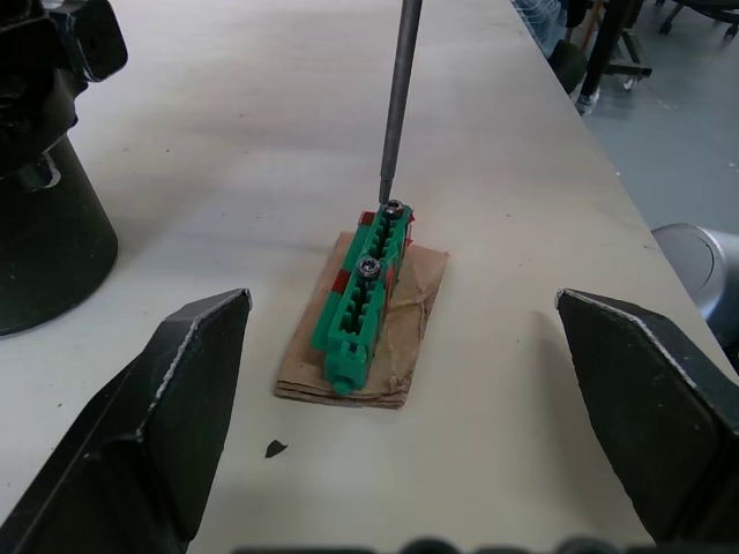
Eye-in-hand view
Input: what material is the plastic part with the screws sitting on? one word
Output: Cardboard
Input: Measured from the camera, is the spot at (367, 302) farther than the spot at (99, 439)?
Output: Yes.
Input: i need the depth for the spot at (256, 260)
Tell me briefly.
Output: Roughly 5.0 inches from the viewpoint.
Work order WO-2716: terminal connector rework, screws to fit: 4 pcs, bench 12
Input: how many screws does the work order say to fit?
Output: 4 pcs
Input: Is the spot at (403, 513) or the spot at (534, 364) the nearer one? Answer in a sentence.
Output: The nearer one is the spot at (403, 513).
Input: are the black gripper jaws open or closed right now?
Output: Open
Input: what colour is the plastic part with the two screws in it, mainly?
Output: It's mainly green.
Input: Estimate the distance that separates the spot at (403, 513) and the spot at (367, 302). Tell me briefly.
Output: Best guess: 1.6 inches.
